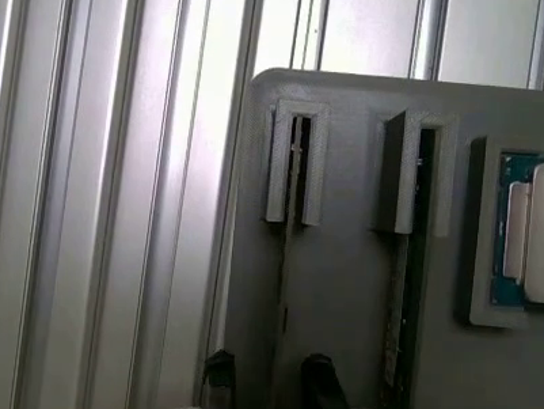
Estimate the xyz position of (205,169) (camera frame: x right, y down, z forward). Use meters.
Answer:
(-0.023, -0.012, 0.184)

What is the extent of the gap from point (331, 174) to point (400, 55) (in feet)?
0.163

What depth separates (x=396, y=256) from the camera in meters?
0.173

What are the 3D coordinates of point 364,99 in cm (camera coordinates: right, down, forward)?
(2.9, -3.4, 17.6)

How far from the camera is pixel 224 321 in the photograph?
0.597ft

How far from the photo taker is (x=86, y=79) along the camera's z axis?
0.602 ft

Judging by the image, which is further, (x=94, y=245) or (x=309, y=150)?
(x=94, y=245)

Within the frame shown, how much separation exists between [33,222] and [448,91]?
0.482 ft

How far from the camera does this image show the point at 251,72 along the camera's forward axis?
18.6 centimetres

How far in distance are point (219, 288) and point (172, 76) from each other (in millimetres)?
75

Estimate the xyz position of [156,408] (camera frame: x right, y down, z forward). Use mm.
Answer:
(-40, 71, 181)

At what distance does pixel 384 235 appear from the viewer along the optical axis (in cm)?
17.5

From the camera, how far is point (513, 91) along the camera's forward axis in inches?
7.08

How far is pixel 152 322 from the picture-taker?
184 mm

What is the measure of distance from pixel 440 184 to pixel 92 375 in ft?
0.429

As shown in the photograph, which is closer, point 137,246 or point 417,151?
point 417,151

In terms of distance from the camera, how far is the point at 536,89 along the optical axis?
0.190 m

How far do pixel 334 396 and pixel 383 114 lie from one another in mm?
91

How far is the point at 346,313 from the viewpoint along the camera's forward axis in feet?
0.569

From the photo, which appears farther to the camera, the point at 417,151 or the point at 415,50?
the point at 415,50
